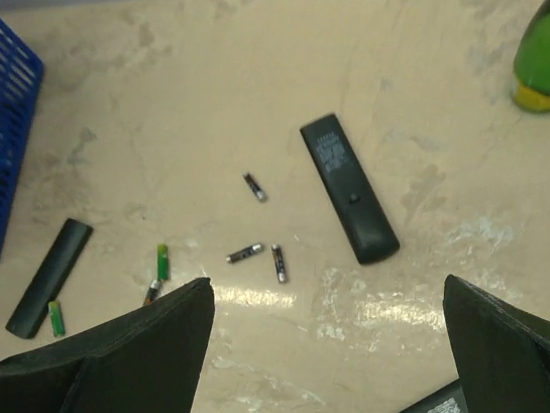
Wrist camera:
depth of the green battery seen at (55, 307):
468 millimeters
point-to-point distance the green battery seen at (55, 307)–the blue basket seen at (21, 67):
368 millimeters
the slim black bar seen at (25, 321) len:
150 millimeters
closest between the slim black bar seen at (25, 321) and the blue basket:
The slim black bar
